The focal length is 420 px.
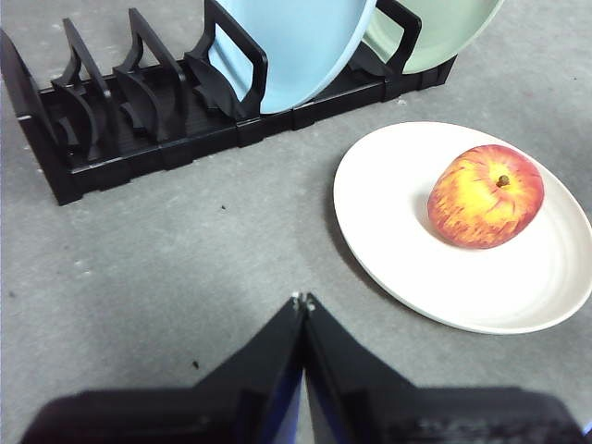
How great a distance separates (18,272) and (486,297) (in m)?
0.318

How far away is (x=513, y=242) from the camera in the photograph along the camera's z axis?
0.335m

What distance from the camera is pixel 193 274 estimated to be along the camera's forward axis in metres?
0.291

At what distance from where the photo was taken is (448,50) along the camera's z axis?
16.03 inches

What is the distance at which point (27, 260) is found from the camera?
281 millimetres

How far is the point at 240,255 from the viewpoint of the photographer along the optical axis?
0.305 meters

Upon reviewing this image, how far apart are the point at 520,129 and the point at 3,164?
0.479 m

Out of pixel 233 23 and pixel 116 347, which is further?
pixel 233 23

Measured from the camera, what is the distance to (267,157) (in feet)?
1.218

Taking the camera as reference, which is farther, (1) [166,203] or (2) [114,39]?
(2) [114,39]

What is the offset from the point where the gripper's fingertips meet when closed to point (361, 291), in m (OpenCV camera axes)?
(0.041, 0.022, 0.166)

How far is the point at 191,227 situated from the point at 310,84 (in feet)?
0.482

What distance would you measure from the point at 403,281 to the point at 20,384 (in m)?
0.244

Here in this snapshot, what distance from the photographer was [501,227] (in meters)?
0.288

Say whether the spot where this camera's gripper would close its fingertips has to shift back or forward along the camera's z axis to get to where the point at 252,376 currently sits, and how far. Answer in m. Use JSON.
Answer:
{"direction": "back", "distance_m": 0.050}

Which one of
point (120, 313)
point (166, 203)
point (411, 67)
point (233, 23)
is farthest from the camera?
point (411, 67)

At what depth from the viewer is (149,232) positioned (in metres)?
0.307

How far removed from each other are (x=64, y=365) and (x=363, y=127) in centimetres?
31.5

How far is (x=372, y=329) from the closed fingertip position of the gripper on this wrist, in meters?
0.162

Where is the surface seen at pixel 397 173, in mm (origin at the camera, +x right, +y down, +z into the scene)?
(83, -43, 369)

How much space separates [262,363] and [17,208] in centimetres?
29.8

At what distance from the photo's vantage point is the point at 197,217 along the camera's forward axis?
12.63 inches

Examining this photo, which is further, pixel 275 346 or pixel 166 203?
pixel 166 203

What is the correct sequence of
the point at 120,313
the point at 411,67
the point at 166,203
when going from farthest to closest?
the point at 411,67 > the point at 166,203 > the point at 120,313

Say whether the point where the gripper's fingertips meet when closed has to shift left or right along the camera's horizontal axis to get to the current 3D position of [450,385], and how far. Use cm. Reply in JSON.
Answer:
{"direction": "right", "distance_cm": 9.3}

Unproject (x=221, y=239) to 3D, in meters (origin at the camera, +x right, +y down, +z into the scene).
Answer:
(-0.061, 0.012, 0.312)

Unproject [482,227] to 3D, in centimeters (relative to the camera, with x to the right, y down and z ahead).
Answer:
(12.4, 0.3, 29.2)
